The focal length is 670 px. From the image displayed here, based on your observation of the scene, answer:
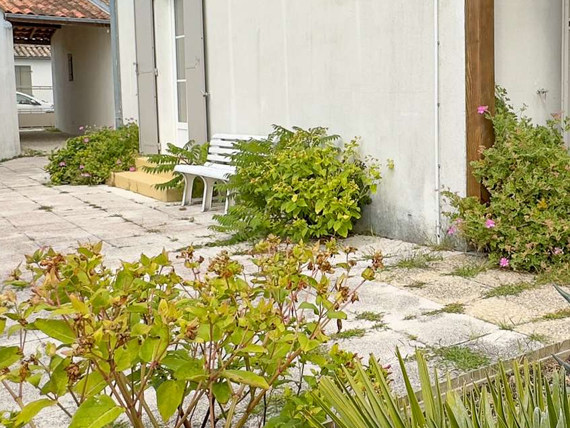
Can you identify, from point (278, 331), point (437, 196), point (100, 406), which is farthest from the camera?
point (437, 196)

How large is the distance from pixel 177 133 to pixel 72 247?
4.14 meters

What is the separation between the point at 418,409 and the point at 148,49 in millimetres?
8694

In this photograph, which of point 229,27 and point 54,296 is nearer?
point 54,296

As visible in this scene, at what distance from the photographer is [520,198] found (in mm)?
3741

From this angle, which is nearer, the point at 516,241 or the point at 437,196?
the point at 516,241

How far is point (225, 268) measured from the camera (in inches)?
64.5

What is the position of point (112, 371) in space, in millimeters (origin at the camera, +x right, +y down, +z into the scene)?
(-268, 265, 1319)

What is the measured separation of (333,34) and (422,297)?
2783mm

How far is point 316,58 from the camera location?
225 inches

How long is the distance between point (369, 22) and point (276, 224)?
1.62 m

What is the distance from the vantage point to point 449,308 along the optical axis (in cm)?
314

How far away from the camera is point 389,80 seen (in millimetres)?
4739

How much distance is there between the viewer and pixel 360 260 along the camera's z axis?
13.7ft

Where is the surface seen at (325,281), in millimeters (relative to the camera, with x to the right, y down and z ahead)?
(105, 148, 1550)

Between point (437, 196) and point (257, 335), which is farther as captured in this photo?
point (437, 196)

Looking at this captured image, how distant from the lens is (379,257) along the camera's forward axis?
5.94 feet

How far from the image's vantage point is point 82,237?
18.5ft

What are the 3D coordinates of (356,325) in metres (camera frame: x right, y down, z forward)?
(0.34, 0.49, 3.05)

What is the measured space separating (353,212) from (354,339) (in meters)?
2.03

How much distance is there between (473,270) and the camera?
377cm

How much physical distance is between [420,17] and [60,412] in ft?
10.1

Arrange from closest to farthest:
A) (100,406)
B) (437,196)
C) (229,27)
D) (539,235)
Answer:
(100,406) < (539,235) < (437,196) < (229,27)
